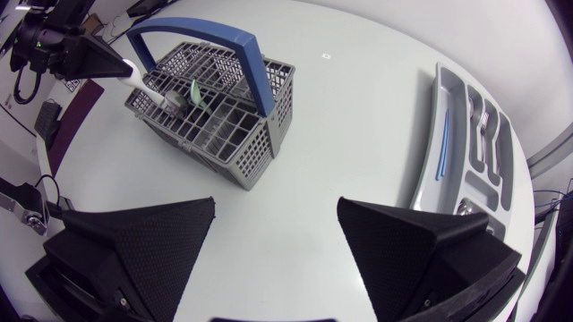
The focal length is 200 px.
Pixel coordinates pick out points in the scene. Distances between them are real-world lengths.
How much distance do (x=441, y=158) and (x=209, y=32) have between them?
402 millimetres

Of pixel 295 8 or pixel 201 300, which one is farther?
pixel 295 8

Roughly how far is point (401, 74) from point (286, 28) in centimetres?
31.3

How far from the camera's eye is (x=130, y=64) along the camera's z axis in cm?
17.0

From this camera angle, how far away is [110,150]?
35.2 centimetres

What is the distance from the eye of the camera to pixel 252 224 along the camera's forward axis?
27.6 centimetres

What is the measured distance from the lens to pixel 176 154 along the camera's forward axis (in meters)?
0.333

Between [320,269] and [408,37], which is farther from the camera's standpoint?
[408,37]

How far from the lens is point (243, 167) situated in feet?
0.755

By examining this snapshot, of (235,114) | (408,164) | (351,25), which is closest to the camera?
(235,114)

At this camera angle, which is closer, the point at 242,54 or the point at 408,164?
the point at 242,54

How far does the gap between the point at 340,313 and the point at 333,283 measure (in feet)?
0.175

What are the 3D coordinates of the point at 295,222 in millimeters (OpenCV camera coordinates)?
(25, 101, 274)

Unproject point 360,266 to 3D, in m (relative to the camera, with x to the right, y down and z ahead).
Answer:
(0.040, 0.056, 0.081)

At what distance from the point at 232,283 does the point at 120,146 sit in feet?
1.198

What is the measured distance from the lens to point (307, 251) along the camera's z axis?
25.5 cm

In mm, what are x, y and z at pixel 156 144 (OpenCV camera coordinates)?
(-237, -12, 346)

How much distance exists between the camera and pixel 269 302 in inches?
8.91

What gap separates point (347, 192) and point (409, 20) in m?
0.555

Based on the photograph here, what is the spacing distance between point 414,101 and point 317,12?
0.392 m

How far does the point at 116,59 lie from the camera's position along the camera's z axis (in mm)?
152

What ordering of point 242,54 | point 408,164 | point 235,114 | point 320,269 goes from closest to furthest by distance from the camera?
1. point 242,54
2. point 235,114
3. point 320,269
4. point 408,164

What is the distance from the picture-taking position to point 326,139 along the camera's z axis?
325 mm
